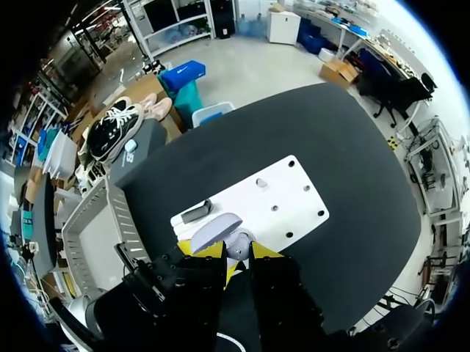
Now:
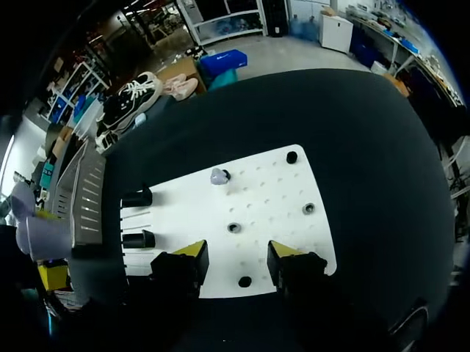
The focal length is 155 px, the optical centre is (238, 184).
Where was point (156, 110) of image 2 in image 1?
[145, 134]
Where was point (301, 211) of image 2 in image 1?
[303, 190]
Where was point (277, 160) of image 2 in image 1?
[284, 167]
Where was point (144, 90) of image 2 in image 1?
[128, 116]
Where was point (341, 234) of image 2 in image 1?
[326, 197]
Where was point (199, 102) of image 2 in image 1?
[212, 130]
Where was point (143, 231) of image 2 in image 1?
[224, 230]
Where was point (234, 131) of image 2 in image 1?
[251, 152]
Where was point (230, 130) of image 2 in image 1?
[248, 151]
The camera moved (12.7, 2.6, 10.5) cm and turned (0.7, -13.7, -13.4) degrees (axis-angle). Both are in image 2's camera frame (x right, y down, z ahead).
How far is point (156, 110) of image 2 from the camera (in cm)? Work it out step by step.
In image 1: (145, 134)
Lens distortion: too large to triangulate
Depth by eye: about 49.1 cm
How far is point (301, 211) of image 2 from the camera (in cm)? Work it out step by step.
In image 1: (303, 190)
Lens distortion: too large to triangulate
Depth by eye: about 15.4 cm
